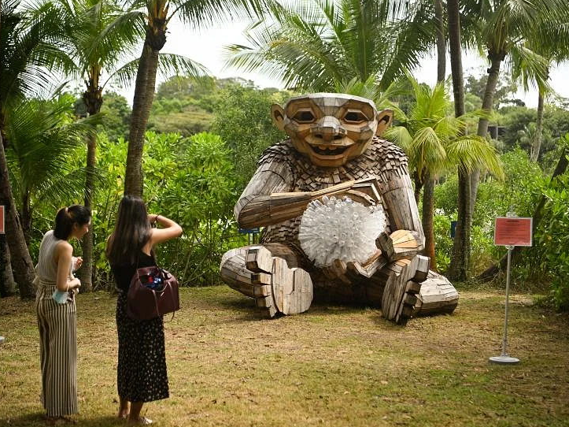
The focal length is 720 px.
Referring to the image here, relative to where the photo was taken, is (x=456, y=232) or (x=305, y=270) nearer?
(x=305, y=270)

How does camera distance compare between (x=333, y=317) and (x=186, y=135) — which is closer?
(x=333, y=317)

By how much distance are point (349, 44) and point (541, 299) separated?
17.9 ft

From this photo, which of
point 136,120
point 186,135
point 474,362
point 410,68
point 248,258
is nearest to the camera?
point 474,362

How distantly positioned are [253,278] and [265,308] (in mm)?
382

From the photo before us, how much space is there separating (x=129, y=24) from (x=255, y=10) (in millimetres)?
1484

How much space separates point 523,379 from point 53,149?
6.15 m

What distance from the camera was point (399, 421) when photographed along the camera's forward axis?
4.07 metres

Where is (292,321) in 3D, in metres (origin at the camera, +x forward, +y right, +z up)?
(7.06, 0.08, -1.05)

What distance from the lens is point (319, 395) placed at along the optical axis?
4583 mm

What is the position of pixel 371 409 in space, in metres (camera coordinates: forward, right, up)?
(4.30, 0.52, -1.16)

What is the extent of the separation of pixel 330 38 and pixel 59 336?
29.9ft

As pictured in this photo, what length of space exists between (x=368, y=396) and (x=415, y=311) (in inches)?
106

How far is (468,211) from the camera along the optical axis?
10.5 meters

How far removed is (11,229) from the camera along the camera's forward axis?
26.9ft

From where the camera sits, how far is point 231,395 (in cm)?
460

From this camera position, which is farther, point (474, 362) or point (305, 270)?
point (305, 270)

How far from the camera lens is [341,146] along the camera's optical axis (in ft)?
24.2

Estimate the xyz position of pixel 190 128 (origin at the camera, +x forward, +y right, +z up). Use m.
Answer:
(32.61, -4.21, 3.80)

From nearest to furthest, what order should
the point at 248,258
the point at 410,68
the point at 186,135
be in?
the point at 248,258, the point at 410,68, the point at 186,135

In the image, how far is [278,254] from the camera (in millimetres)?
7288

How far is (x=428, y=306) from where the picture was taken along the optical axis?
7.18 metres

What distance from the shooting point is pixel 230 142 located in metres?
13.6
